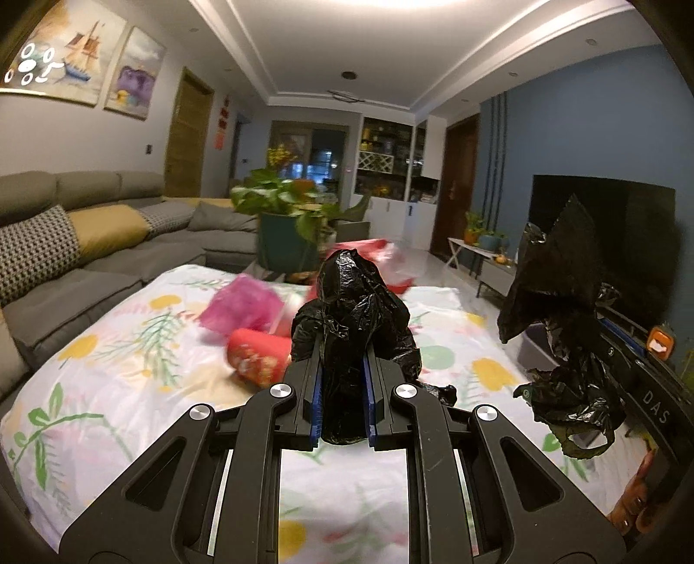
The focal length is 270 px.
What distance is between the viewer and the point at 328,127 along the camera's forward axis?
439.6 cm

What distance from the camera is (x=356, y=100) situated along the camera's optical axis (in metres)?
3.22

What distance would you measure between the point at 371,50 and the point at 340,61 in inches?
21.74

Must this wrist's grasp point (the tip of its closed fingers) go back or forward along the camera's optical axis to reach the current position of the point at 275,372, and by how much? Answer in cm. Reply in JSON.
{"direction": "forward", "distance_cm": 10.9}

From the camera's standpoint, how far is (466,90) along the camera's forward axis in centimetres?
249.5

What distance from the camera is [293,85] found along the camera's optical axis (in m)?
3.52

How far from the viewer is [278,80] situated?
331.4cm

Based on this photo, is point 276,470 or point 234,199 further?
point 234,199

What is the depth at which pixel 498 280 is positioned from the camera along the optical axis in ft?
6.52

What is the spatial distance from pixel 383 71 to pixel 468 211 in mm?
2282

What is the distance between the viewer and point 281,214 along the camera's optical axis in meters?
0.61

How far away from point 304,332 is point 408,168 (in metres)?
5.09

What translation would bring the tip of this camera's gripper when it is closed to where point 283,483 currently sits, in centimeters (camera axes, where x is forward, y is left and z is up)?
(3.1, 4.8, -13.0)

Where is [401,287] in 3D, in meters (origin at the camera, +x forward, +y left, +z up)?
(0.302, -0.067, -0.012)

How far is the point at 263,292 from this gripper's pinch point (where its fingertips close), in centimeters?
24.2

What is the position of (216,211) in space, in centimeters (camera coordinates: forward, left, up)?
(196.6, 105.3, 54.3)

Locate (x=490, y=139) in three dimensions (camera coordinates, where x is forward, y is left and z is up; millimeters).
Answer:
(2596, -1827, 1710)

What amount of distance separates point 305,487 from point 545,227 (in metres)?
2.32

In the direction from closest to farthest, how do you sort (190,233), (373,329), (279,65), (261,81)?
1. (373,329)
2. (190,233)
3. (279,65)
4. (261,81)

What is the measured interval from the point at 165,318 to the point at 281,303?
18.6 centimetres

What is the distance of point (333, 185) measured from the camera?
4794 mm

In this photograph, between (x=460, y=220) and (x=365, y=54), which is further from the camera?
(x=460, y=220)

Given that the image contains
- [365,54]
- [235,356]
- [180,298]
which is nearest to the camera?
[235,356]

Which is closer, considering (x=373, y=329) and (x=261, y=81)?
(x=373, y=329)

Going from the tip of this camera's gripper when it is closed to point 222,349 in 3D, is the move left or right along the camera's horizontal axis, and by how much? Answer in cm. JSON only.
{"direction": "left", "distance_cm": 15.6}

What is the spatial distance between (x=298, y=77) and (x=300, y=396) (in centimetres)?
450.9

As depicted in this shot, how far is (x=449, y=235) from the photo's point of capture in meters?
3.80
